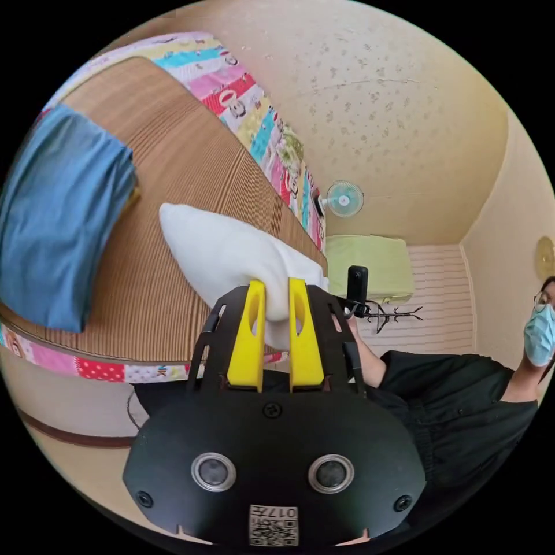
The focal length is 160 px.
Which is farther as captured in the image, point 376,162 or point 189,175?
point 376,162

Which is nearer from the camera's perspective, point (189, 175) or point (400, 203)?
point (189, 175)

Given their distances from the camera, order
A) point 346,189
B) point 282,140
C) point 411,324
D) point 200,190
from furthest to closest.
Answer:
point 411,324 > point 346,189 > point 282,140 > point 200,190

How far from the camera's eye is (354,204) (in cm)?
160.1

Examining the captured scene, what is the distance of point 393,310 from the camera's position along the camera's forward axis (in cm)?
257.4

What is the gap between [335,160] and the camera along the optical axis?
57.25 inches

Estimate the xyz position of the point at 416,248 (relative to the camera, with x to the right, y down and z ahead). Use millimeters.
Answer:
(2815, -717, 2657)

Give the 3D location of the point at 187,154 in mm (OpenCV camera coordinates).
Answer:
(-312, -427, 381)

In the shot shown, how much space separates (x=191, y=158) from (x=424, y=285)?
12.229ft

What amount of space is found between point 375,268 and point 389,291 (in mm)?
474

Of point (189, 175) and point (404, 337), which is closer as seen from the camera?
point (189, 175)

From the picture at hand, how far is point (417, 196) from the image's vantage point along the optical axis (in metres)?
1.59

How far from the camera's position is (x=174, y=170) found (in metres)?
0.35

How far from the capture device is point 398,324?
2.50 metres

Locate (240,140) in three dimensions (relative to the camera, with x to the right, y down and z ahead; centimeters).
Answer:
(-20.8, -71.6, 61.1)

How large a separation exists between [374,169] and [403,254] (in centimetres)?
174.7

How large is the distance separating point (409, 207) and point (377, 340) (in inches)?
91.63

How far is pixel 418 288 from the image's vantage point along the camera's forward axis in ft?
8.14

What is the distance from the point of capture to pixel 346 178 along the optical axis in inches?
65.92

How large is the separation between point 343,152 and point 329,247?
66.73 inches

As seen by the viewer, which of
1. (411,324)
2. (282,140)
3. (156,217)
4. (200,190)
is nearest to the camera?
(156,217)

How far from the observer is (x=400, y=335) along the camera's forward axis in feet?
8.02

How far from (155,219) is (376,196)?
8.025 feet
